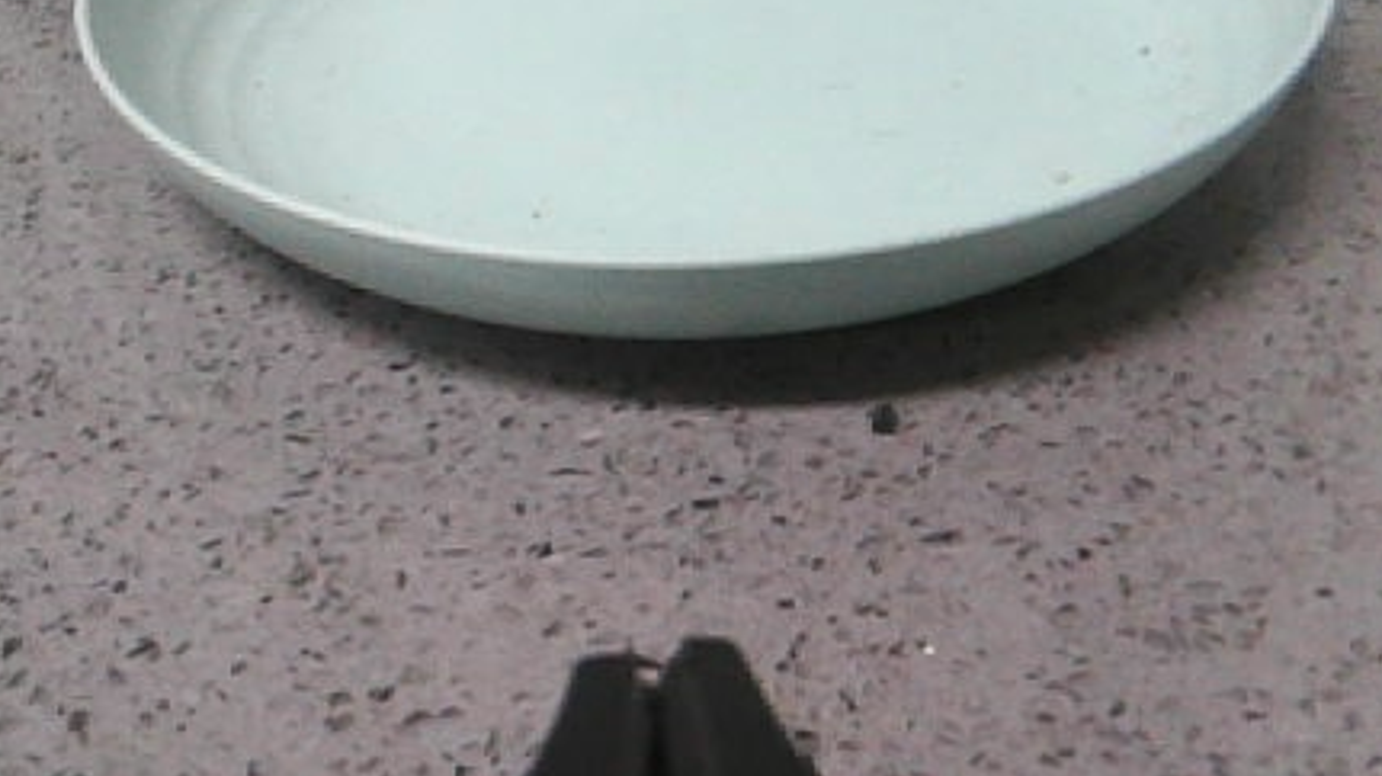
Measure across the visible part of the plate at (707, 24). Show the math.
Actual size ~ 18.6 cm
Edge pixels: (83, 63), (1335, 1)
Size in pixels = sqrt((1335 - 83)**2 + (63 - 1)**2) = 1254 px
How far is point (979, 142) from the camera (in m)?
0.252
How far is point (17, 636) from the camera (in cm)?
18.0
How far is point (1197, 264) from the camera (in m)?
0.230
